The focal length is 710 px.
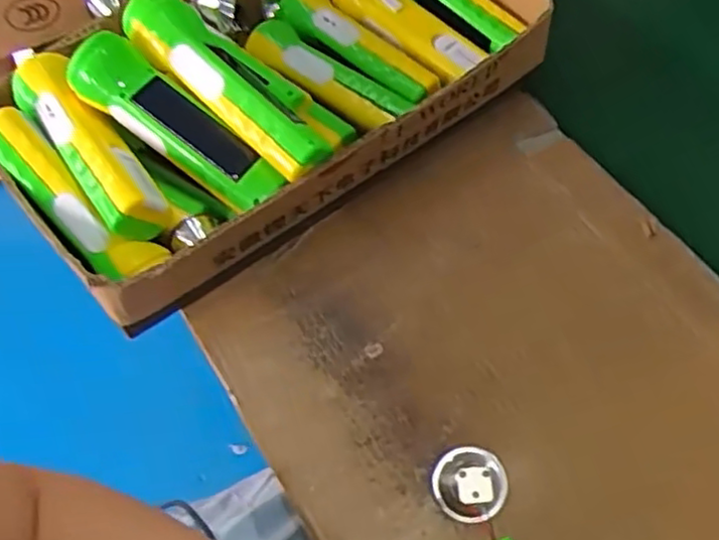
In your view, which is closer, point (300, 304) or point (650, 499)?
point (650, 499)

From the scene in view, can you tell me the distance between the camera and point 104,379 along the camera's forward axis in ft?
5.47

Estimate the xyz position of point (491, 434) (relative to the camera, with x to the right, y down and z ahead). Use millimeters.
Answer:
(86, 107, 463)

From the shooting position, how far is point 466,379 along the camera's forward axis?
47.9 centimetres

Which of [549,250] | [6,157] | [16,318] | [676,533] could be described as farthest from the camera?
[16,318]

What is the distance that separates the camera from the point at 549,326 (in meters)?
0.50

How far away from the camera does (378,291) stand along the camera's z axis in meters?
0.52

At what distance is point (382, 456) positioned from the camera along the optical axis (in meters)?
0.46

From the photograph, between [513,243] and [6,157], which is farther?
[513,243]

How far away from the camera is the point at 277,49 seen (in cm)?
57.5

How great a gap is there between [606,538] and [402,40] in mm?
407

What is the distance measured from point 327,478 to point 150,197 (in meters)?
0.21

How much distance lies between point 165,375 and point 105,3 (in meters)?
1.19

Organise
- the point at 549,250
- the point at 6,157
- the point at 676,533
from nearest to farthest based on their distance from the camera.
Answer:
1. the point at 676,533
2. the point at 6,157
3. the point at 549,250

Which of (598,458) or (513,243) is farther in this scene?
(513,243)

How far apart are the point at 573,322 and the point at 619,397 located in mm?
59

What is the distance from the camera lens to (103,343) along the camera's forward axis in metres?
1.64

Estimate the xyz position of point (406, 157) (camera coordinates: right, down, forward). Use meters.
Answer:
(0.037, -0.089, 0.565)

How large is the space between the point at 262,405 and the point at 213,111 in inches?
8.06

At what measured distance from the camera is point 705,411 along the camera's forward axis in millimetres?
461

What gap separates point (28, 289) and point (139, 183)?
1.27 meters

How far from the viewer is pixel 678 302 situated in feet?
1.64

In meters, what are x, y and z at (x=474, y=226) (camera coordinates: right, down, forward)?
(0.088, -0.034, 0.545)
